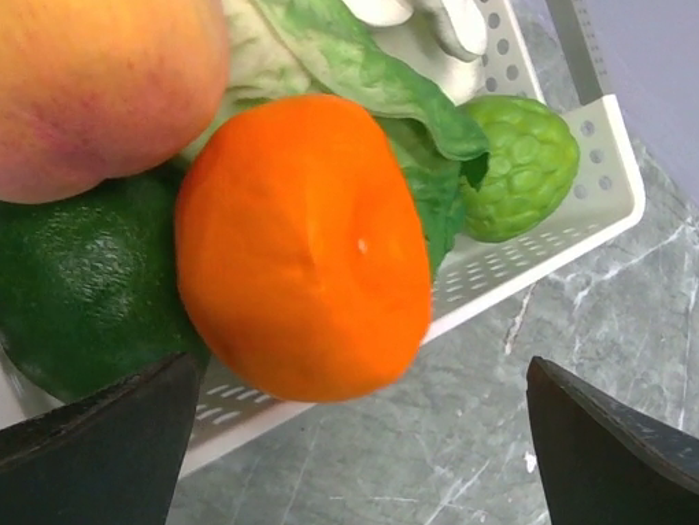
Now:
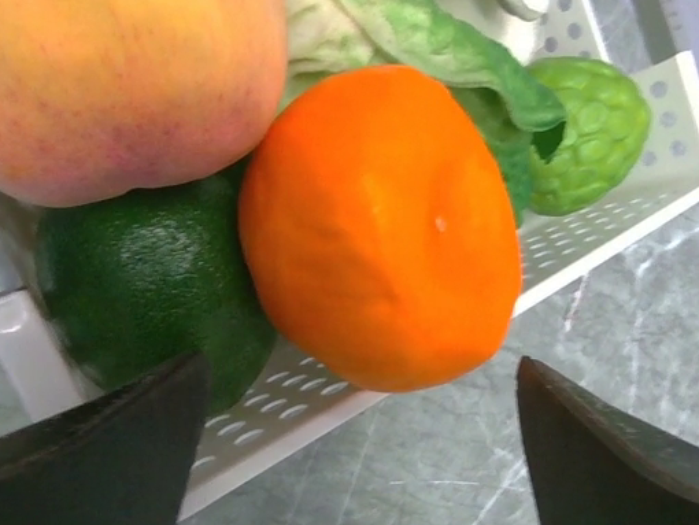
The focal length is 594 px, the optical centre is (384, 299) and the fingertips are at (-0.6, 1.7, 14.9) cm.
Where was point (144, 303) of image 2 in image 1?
[82, 309]
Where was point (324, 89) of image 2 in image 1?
[253, 112]
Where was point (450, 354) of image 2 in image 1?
[367, 370]
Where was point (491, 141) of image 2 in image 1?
[420, 169]
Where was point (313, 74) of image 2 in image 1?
[251, 100]
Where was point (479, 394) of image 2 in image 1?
[419, 412]
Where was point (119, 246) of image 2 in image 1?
[57, 250]
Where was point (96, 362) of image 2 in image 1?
[33, 365]
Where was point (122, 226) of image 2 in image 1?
[60, 231]
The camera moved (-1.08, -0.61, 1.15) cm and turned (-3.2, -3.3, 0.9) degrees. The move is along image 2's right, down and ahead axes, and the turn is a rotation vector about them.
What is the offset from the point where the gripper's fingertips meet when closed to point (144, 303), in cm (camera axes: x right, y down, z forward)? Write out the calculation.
In image 1: (82, 309)
Lens distortion: small
Corrected for the turn = (82, 309) rotated by (3.2, 3.3, -0.9) degrees = (124, 280)
Parallax in y = 280 − 303 = -23 px
Pixels from centre = 280 − 299 = -19 px
Depth = (focal length × move down − pixels from centre × move ahead) ÷ parallax = (594 × (-0.61) − (-19) × 1.15) ÷ (-23) = (-362.34 − (-21.85)) ÷ (-23) = -340.49 ÷ (-23) = 14.8 cm
Right of the camera = (x − centre x) × depth ÷ focal length = (144 − 384) × 14.8 ÷ 594 = -6.0 cm
Down from the camera = (y − centre y) × depth ÷ focal length = (303 − 299) × 14.8 ÷ 594 = 0.1 cm
Offset = (right, down, depth) − fingertips = (-6.0, 0.1, 14.8) − (-0.6, 1.7, 14.9) = (-5.4, -1.6, -0.1) cm
Between the fingers? no
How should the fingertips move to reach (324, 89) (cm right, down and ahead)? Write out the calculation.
In image 1: (253, 112)
Lens distortion: small
Corrected for the turn = (253, 112) rotated by (3.2, 3.3, -0.9) degrees = (283, 79)
Parallax in x = 283 − 324 = -41 px
Pixels from centre = 283 − 384 = -101 px
Depth = (focal length × move right − pixels from centre × move ahead) ÷ parallax = (594 × (-1.08) − (-101) × 1.15) ÷ (-41) = (-641.52 − (-116.15)) ÷ (-41) = -525.37 ÷ (-41) = 12.8 cm
Right of the camera = (x − centre x) × depth ÷ focal length = (324 − 384) × 12.8 ÷ 594 = -1.3 cm
Down from the camera = (y − centre y) × depth ÷ focal length = (89 − 299) × 12.8 ÷ 594 = -4.5 cm
Offset = (right, down, depth) − fingertips = (-1.3, -4.5, 12.8) − (-0.6, 1.7, 14.9) = (-0.7, -6.2, -2.1) cm
Between the fingers? no
